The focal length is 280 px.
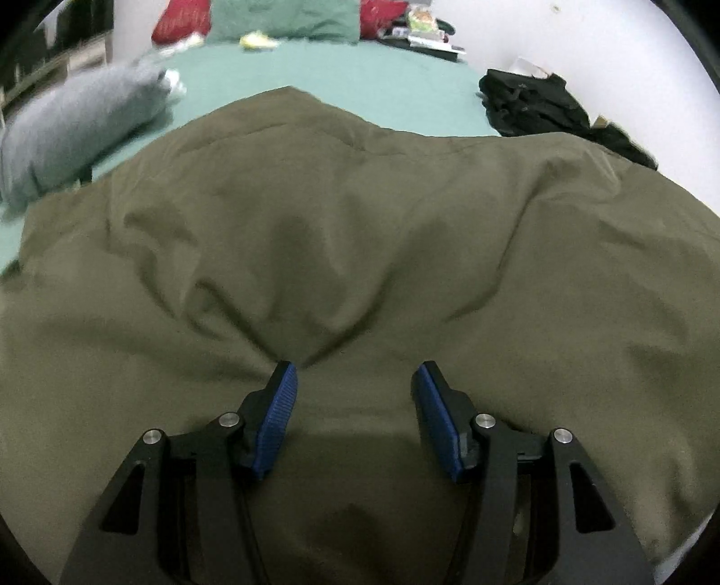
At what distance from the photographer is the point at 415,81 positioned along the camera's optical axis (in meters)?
0.47

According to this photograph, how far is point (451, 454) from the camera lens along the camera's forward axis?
0.07 m

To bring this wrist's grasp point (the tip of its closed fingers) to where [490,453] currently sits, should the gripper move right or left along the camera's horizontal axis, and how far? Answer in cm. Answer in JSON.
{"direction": "right", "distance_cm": 3.8}

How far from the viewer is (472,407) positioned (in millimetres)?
82

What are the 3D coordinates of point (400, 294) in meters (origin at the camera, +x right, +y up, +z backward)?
(0.019, 0.000, -0.118)

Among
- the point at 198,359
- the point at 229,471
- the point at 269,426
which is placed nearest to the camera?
the point at 229,471

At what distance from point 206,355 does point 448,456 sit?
99 millimetres

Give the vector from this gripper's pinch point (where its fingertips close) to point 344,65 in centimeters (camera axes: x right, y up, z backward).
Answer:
(-2.4, 51.7, -30.9)

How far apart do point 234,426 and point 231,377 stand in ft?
0.12

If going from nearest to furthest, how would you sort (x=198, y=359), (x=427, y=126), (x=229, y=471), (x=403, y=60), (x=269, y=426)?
(x=229, y=471) < (x=269, y=426) < (x=198, y=359) < (x=427, y=126) < (x=403, y=60)

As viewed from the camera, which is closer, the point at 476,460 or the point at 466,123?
the point at 476,460

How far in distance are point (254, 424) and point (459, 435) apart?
63mm

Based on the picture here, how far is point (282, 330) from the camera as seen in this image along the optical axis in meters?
0.11

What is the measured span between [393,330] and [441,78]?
0.75 metres

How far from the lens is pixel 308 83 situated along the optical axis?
35.4cm

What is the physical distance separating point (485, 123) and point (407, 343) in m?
0.49

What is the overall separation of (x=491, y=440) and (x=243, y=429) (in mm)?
75

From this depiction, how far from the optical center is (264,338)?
0.363ft

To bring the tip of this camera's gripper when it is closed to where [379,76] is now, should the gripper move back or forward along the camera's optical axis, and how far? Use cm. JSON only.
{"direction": "forward", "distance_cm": 30.9}

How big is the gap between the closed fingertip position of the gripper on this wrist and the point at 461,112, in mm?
497

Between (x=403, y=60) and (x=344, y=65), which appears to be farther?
(x=403, y=60)

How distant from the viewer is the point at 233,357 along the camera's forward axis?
104mm

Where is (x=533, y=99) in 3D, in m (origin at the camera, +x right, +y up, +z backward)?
(0.354, 0.390, -0.365)

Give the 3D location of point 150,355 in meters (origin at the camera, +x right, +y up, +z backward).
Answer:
(-0.093, -0.028, -0.097)

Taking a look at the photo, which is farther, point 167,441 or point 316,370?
point 316,370

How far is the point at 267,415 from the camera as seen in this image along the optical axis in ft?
0.26

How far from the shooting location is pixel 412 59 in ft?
2.02
